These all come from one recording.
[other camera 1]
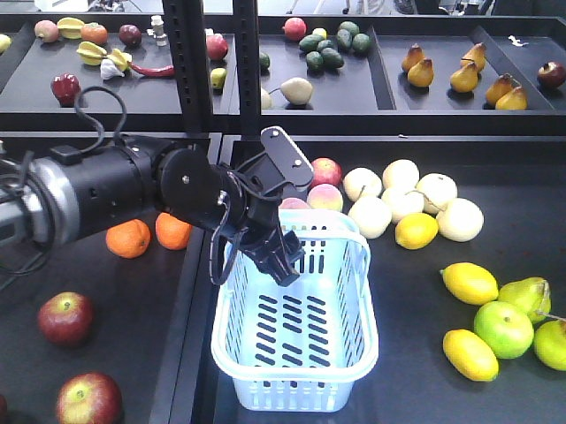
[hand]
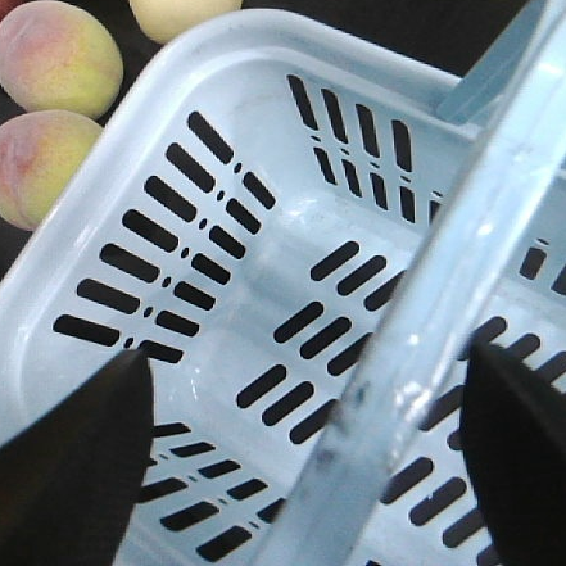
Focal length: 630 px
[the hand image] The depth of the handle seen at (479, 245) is 11 cm.
